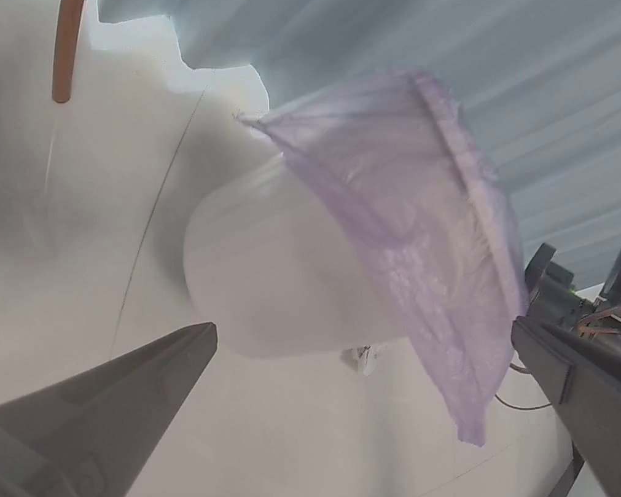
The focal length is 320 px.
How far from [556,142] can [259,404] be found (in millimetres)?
815

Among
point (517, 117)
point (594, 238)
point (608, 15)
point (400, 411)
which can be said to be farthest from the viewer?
point (594, 238)

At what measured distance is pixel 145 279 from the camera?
41.2 cm

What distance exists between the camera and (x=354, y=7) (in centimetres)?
39.3

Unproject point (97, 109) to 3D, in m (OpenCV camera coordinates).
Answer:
(-0.328, -0.188, 0.408)

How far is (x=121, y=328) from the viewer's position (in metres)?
0.38

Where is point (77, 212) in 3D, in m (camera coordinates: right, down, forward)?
(-0.301, -0.031, 0.369)

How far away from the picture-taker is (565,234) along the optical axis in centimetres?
94.7

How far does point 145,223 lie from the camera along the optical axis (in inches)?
16.92

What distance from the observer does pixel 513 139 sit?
0.58m

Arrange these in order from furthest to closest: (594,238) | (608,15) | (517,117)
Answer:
(594,238)
(517,117)
(608,15)

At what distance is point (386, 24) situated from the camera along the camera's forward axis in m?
0.38

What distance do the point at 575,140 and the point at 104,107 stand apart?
3.152ft

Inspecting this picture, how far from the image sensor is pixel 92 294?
1.194ft

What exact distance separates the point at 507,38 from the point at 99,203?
2.262 ft

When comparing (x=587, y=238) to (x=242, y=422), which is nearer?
(x=242, y=422)

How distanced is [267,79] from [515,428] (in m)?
1.33

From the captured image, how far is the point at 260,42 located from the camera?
0.50 metres

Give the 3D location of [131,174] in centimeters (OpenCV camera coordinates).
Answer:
(-26.2, -9.5, 43.0)

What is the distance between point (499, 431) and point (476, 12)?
1160mm

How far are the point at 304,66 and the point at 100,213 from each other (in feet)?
1.28

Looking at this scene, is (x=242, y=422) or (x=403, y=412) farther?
(x=403, y=412)

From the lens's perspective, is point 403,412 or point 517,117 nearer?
point 517,117
